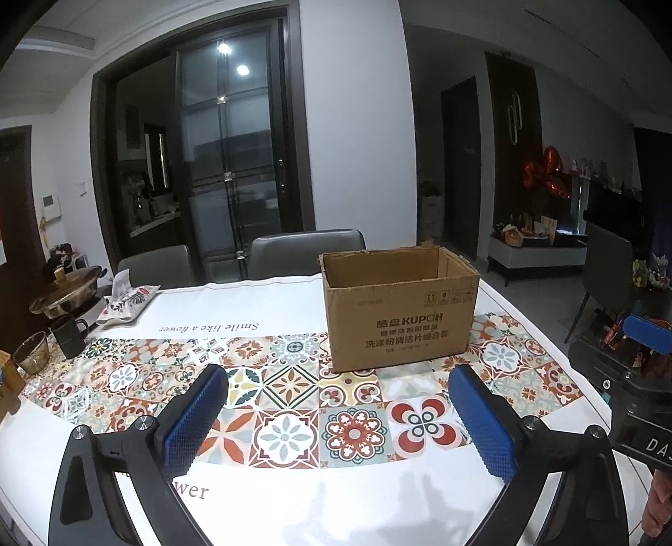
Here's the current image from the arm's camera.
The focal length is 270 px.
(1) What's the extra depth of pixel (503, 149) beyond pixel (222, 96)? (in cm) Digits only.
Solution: 73
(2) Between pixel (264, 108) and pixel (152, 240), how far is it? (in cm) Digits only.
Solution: 157
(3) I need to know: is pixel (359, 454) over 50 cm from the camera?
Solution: no
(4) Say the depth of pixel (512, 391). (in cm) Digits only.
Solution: 32
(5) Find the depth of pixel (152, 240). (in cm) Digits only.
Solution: 203
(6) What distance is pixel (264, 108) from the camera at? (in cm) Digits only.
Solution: 134
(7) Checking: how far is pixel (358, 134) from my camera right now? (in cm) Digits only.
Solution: 133
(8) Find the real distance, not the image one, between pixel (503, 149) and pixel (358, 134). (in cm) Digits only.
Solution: 167
